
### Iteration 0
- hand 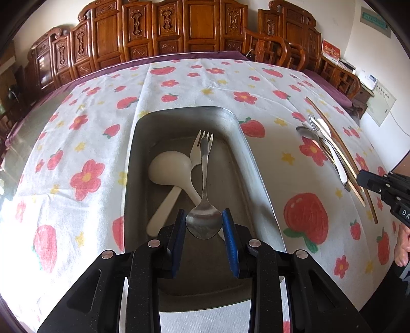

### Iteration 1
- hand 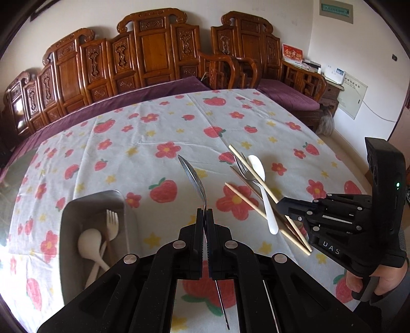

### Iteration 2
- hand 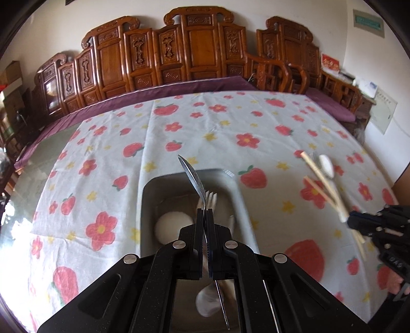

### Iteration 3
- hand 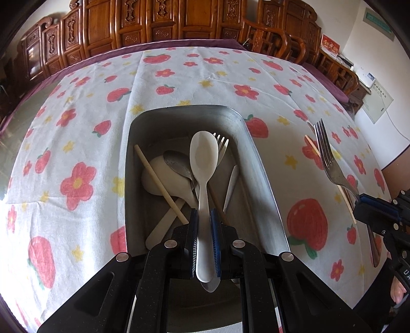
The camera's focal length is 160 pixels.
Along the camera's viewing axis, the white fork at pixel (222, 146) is 186 millimetres out.
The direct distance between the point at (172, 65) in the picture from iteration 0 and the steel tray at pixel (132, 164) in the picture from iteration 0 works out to 449 millimetres.
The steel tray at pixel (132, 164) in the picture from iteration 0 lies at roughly 145 millimetres from the camera.
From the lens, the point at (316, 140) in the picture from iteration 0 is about 240 millimetres away.
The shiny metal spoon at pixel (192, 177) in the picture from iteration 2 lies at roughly 143 millimetres from the camera.
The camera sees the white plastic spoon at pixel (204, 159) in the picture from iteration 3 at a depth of 159 millimetres.
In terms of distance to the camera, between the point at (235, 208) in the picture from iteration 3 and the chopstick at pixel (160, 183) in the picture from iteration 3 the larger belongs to the point at (235, 208) in the picture from iteration 3.
